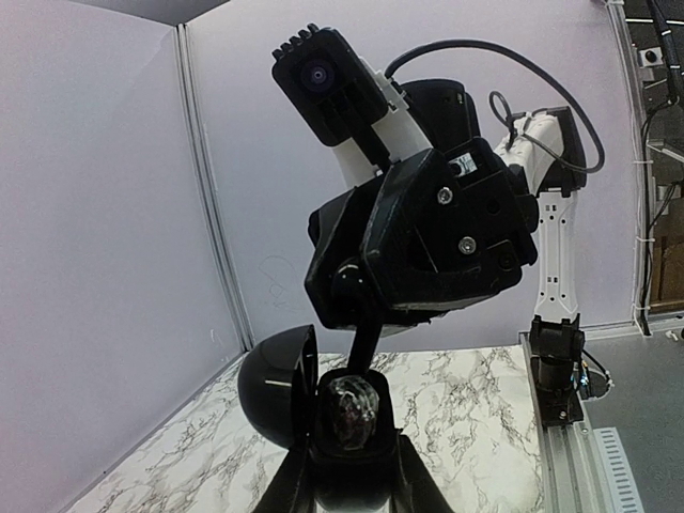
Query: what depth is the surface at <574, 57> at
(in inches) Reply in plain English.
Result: The depth of the surface at <574, 57> is 21.3 in.
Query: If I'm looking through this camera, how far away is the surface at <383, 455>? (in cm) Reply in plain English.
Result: The camera sees the surface at <383, 455> at a depth of 7.4 cm.
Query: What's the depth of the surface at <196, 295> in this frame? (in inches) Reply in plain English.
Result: Along the camera's viewing axis, the surface at <196, 295> is 33.2 in out.
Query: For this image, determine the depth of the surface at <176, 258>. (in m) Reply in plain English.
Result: The surface at <176, 258> is at a depth of 0.797 m.
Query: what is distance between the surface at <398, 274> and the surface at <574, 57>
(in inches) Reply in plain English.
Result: Going straight from the surface at <398, 274> to the surface at <574, 57> covers 29.5 in.
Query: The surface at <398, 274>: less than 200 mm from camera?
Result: Yes
